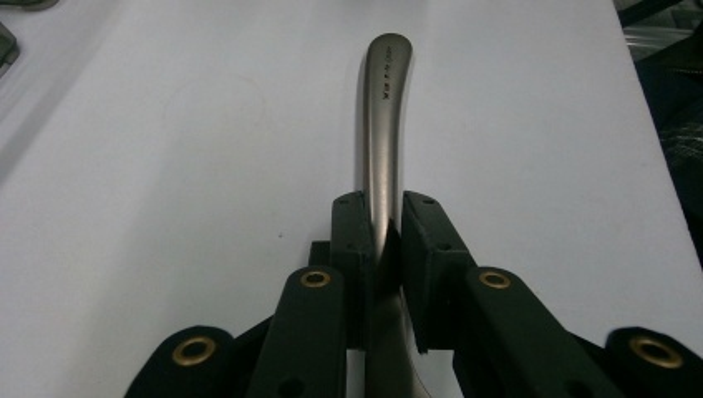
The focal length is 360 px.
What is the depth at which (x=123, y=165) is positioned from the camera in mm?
130

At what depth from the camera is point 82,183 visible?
0.13m

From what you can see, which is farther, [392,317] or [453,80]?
[453,80]

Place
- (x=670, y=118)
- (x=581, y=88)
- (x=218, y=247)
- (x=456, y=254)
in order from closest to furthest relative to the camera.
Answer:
(x=456, y=254) → (x=218, y=247) → (x=581, y=88) → (x=670, y=118)

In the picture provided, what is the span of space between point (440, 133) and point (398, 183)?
3.7cm

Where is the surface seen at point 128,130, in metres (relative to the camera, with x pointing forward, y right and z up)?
(0.137, -0.086, 0.026)

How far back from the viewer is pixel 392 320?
0.288ft

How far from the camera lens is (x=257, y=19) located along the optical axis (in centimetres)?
16.6

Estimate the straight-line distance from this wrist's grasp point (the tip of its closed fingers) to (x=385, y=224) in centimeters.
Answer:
1.4

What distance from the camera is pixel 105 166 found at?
0.425 ft

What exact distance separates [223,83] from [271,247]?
76 millimetres

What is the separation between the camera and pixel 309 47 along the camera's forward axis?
0.16 m

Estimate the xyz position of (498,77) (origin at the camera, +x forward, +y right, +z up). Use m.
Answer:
(0.146, 0.060, 0.050)

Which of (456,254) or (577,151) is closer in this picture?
(456,254)

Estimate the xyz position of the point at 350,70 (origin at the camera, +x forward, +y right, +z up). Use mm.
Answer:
(149, 0, 53)

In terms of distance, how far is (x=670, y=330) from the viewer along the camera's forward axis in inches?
3.95

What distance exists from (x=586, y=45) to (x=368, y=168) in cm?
11.9

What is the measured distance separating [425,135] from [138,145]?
10.7 cm

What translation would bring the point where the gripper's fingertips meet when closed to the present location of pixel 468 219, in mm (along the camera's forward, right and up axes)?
(4, 28, 1)

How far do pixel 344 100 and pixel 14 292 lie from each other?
4.90 inches

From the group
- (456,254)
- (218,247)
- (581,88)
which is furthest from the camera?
(581,88)

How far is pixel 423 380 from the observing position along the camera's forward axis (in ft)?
0.27

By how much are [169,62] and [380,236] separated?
0.12 m

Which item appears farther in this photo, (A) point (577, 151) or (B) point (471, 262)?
(A) point (577, 151)

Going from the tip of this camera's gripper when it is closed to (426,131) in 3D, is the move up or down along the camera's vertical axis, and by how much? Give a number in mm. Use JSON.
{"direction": "up", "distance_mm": 32}

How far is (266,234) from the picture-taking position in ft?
0.38

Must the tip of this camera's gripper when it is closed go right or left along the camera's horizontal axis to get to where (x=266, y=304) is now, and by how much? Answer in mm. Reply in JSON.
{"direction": "left", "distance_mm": 35}
